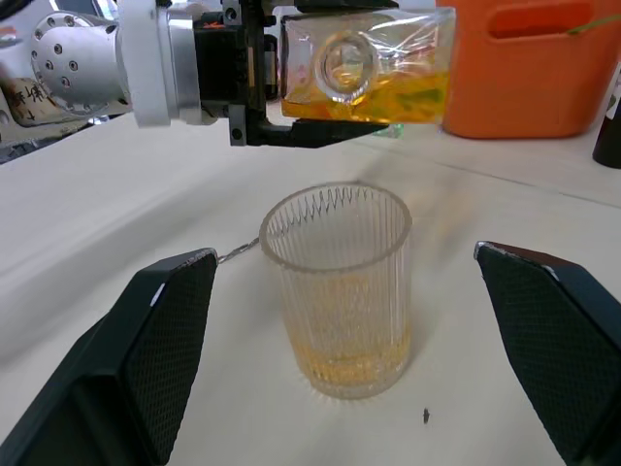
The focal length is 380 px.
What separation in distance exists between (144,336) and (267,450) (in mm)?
148

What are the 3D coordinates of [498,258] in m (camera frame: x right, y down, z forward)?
(0.046, 0.008, 0.094)

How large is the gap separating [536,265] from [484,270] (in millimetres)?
25

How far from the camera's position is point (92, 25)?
0.197 meters

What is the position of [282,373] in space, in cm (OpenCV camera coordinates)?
(-1.6, 8.1, 21.4)

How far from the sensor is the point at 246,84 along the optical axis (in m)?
0.185

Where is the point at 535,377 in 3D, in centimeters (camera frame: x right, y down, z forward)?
(4.7, 3.1, 7.8)

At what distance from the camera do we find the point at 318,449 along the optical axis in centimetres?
17.8

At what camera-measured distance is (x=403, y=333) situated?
18.3 cm

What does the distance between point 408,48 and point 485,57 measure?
0.713ft

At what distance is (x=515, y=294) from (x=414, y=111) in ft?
0.400

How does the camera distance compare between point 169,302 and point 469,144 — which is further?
point 469,144

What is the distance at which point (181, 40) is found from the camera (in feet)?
0.564

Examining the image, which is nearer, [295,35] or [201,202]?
[295,35]

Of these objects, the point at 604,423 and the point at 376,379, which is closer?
the point at 604,423

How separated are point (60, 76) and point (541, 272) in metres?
0.239

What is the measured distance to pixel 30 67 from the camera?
0.205 metres

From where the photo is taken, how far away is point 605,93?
1.157 feet

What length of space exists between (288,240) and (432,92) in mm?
97

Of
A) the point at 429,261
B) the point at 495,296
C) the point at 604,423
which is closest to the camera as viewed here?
the point at 604,423

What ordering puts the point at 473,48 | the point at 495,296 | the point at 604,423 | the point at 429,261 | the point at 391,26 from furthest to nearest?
the point at 473,48 → the point at 429,261 → the point at 391,26 → the point at 495,296 → the point at 604,423

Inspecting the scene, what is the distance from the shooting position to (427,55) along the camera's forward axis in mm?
171

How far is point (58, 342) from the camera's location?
25.6 centimetres
